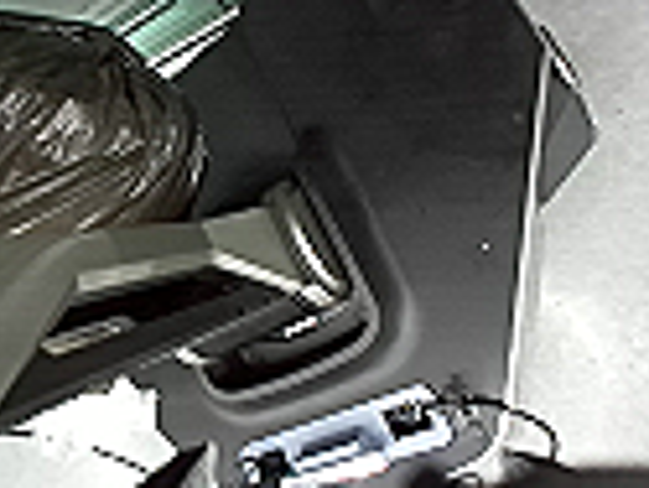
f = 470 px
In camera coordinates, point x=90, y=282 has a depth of 8.4 inches.
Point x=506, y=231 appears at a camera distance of 15.4 inches.
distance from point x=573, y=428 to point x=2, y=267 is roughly 28.7 inches
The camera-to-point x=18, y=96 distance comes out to 10.0 inches.
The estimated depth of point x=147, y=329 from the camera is 10.0 inches.
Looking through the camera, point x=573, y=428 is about 26.5 inches away.
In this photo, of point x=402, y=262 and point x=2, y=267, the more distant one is point x=402, y=262.
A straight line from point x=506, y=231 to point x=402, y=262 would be 3.4 inches long.
